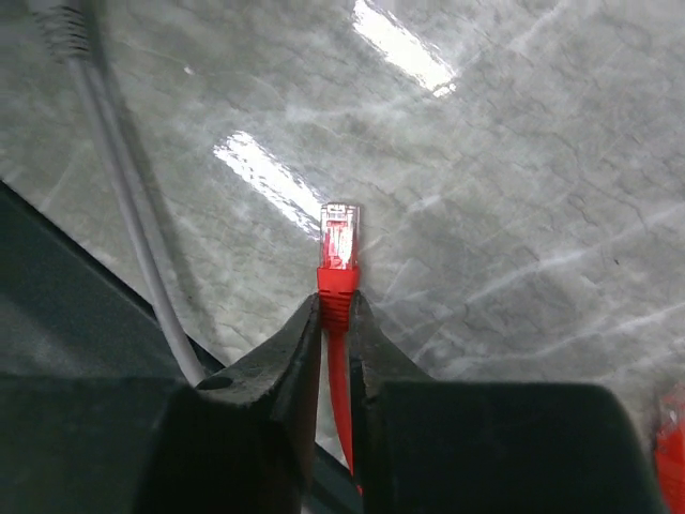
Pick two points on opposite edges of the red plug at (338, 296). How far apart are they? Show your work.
Physical span ~ 8.8 cm
Endpoints: (338, 203), (338, 437)
Span in pixels = 437 - 203 = 234 px
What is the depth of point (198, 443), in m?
0.040
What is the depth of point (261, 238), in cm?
15.2
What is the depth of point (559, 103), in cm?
12.9
